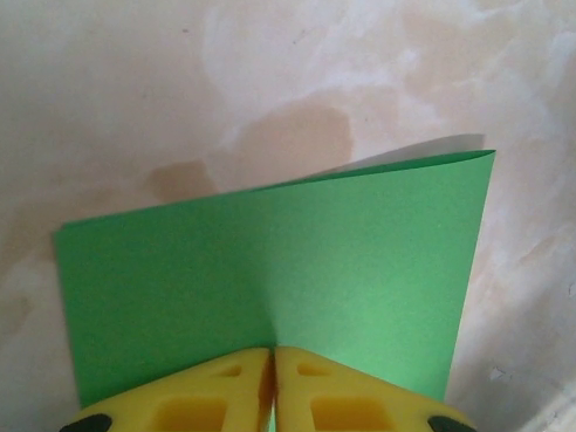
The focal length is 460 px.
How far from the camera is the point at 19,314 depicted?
0.201 feet

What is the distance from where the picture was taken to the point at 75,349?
6.8cm

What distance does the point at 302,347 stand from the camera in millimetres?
98

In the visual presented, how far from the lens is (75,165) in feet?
0.195

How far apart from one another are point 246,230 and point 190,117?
0.071 feet

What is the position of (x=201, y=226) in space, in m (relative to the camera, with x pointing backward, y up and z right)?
(-0.073, -0.002, -0.014)

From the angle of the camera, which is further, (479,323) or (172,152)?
(479,323)

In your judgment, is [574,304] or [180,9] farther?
[574,304]

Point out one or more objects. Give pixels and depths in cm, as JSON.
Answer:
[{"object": "paper", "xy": [272, 254], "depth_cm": 8.3}, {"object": "table", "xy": [131, 33], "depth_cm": 5.8}]

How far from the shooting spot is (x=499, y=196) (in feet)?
0.420

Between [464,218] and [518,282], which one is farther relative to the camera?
[518,282]

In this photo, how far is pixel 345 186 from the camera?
89 millimetres

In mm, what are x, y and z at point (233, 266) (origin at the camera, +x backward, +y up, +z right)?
(-79, -9, -9)

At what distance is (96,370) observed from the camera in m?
0.071

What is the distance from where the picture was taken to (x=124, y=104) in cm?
6.1

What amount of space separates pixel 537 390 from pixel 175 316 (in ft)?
0.595

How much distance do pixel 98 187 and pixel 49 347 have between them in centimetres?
2.5
